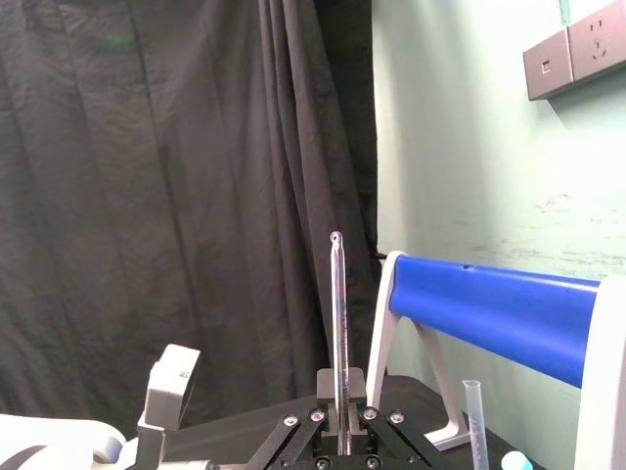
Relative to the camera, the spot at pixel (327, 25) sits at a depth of 113.0 centimeters.
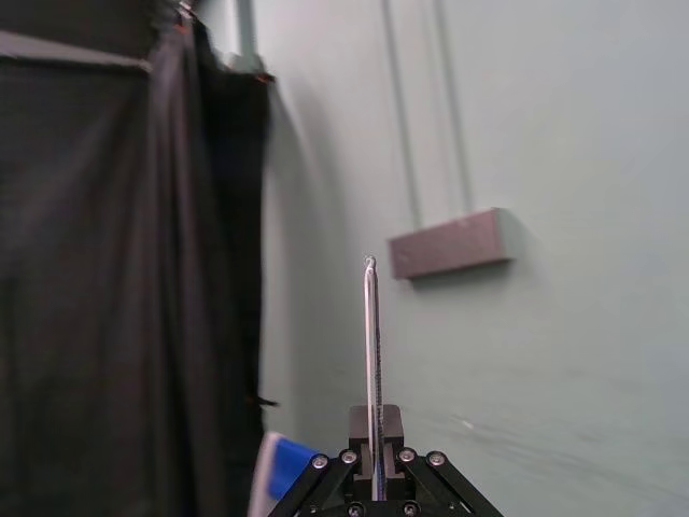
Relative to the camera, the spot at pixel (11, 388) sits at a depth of 100.7 centimeters.
